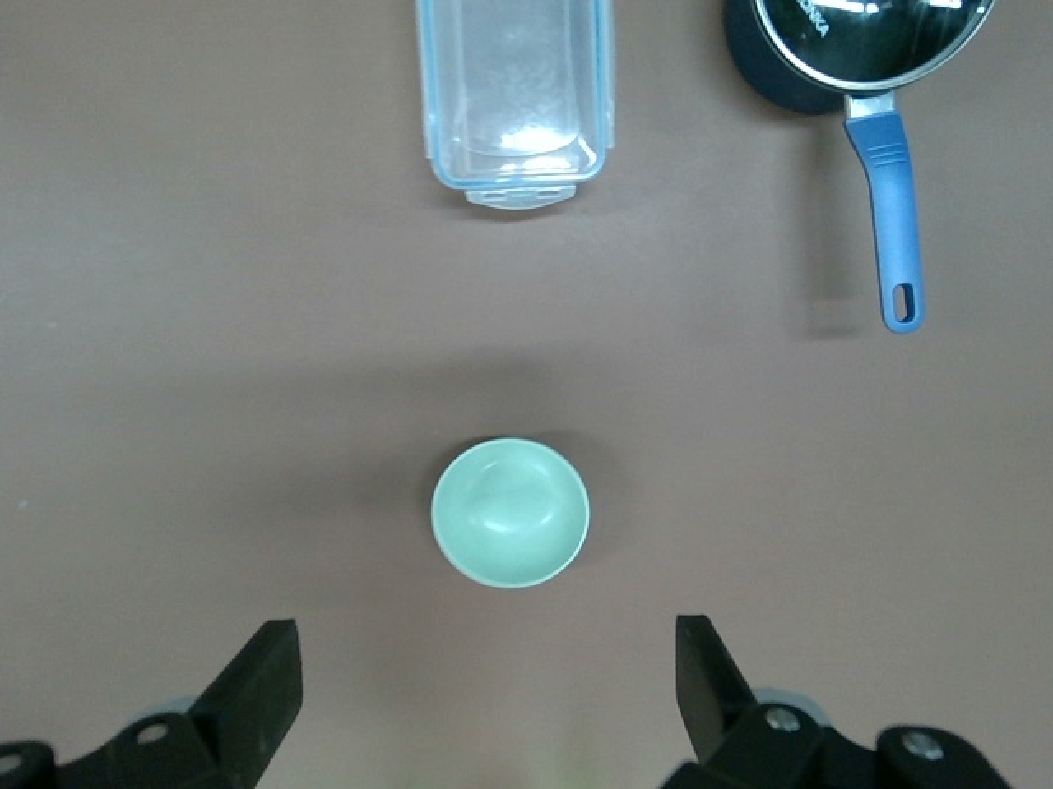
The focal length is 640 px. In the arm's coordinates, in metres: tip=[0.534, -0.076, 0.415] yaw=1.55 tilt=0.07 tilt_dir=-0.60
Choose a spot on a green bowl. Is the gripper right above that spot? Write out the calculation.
Green bowl: at (510, 502)
Going straight down, the gripper lands at: (530, 384)
Gap right in the picture ~ -0.019 m
Gap up in the picture ~ -0.108 m
Picture right, in the arm's axes = (cos(yaw), sin(yaw)) = (cos(1.55), sin(1.55)) = (0.021, 1.000)
Picture up, in the arm's axes = (-sin(yaw), cos(yaw)) = (-1.000, 0.021)
Move = gap right * picture right + gap up * picture up = -0.019 * (0.021, 1.000) + (-0.108) * (-1.000, 0.021) = (0.108, -0.021) m
Goal = tip + move = (0.534, -0.076) + (0.108, -0.021) = (0.642, -0.097) m
Length of the move = sqrt(0.108**2 + (-0.021)**2) = 0.110 m
Lined up (within 0.02 m)? 0.110 >= 0.02, so no
